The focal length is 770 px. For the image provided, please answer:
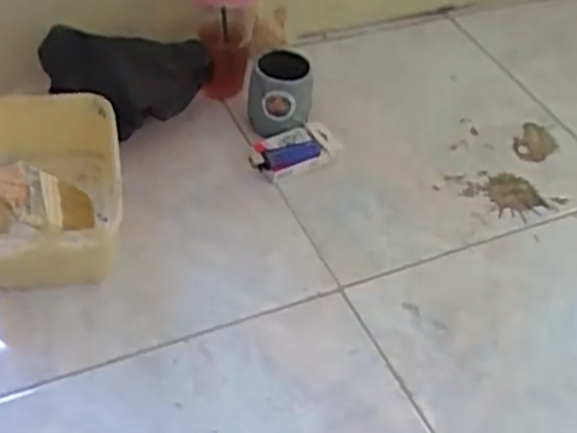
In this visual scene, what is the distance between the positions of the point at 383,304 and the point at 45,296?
329mm

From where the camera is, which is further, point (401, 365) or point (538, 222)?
point (538, 222)

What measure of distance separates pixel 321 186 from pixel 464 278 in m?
0.20

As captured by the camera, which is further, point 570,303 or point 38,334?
point 570,303

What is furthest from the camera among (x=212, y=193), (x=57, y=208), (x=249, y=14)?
(x=249, y=14)

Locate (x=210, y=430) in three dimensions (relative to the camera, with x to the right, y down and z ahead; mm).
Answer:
(-66, 181, 653)

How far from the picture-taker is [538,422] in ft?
2.19

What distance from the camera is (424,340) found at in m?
0.73

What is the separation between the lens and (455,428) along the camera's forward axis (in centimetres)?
67.4

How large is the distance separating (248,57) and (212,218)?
242mm

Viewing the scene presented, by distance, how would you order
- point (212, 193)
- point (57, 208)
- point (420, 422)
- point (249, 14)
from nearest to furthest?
point (420, 422) < point (57, 208) < point (212, 193) < point (249, 14)

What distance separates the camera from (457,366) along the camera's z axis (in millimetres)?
702

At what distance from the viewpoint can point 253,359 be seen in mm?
714

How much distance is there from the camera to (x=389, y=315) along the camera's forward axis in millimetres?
765

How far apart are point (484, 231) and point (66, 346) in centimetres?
45.9

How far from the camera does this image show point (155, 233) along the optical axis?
31.88 inches

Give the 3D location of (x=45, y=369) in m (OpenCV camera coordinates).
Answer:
(-0.215, 0.135, 0.680)

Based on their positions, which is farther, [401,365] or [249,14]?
[249,14]

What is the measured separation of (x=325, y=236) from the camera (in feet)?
2.60

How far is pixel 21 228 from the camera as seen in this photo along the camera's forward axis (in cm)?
73.1

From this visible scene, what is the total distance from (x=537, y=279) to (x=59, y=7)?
0.59 metres

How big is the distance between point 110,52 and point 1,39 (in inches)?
5.64

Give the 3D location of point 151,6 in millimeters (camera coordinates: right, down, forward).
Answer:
(-158, -242, 887)
